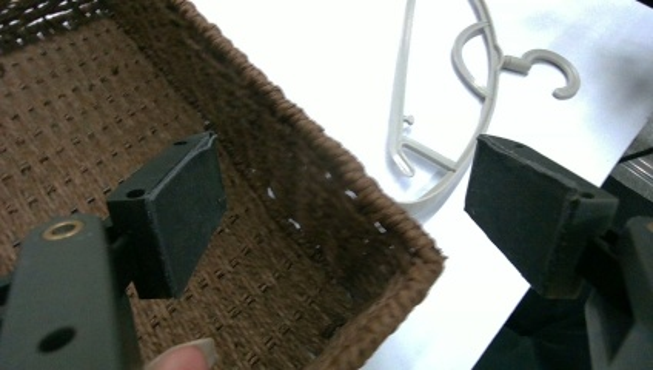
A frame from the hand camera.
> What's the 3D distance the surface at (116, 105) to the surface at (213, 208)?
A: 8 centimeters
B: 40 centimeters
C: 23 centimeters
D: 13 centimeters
C: 23 centimeters
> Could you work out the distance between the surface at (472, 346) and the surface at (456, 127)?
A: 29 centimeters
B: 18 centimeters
B: 18 centimeters
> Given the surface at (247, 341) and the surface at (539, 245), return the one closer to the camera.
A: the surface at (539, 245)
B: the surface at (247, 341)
A: the surface at (539, 245)
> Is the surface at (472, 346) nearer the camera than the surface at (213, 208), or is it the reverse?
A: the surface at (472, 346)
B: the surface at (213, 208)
B: the surface at (213, 208)
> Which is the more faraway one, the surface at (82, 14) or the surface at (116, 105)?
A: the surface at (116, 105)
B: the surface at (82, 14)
B: the surface at (82, 14)
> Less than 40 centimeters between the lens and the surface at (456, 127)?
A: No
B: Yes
B: Yes
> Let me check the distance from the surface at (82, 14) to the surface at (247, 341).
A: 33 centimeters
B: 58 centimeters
A: 33 centimeters
